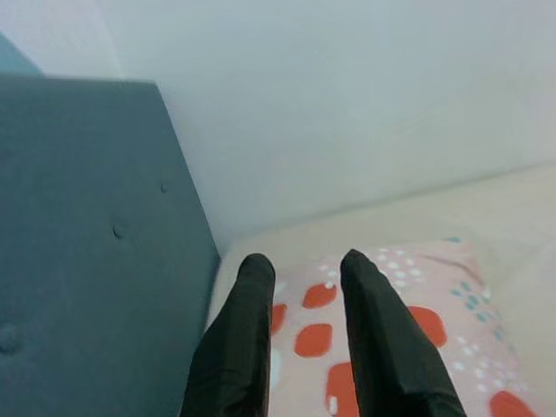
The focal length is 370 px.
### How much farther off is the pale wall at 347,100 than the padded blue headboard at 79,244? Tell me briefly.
Looks like 484 mm.

